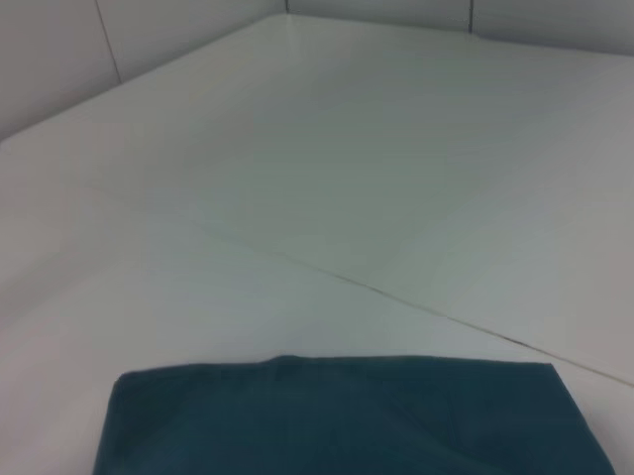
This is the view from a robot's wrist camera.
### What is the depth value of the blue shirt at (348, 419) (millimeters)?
I'd say 347 mm.

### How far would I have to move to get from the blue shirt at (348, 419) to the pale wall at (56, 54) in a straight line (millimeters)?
Best guess: 710 mm.

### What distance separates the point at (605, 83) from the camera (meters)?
I'd estimate 0.761 m.

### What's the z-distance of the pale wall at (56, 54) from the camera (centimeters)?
Close to 84.1 cm.

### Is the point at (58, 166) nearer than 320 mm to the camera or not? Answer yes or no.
no

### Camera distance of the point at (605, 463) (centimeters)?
Roughly 33.3 cm from the viewpoint.

